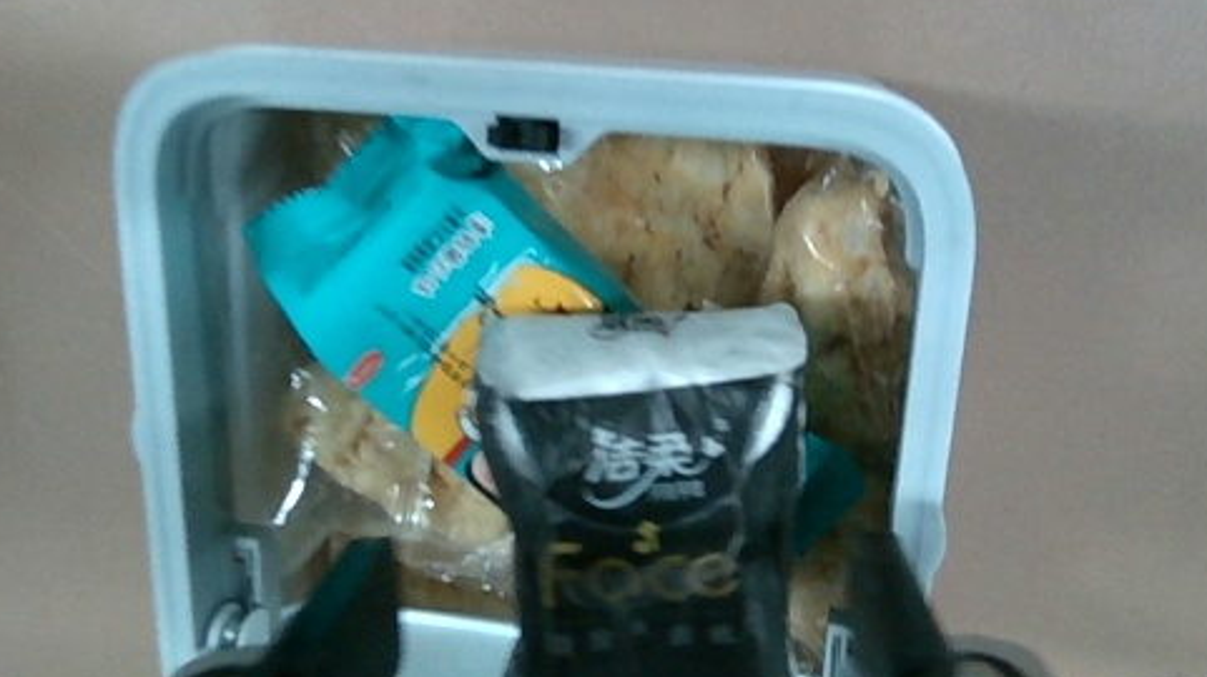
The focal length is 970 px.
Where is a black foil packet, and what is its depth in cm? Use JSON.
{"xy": [646, 525], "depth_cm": 15.0}
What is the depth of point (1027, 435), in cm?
28.1
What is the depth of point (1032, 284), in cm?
27.2
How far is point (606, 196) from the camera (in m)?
0.219
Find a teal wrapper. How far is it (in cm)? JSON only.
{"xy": [420, 272], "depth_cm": 17.4}
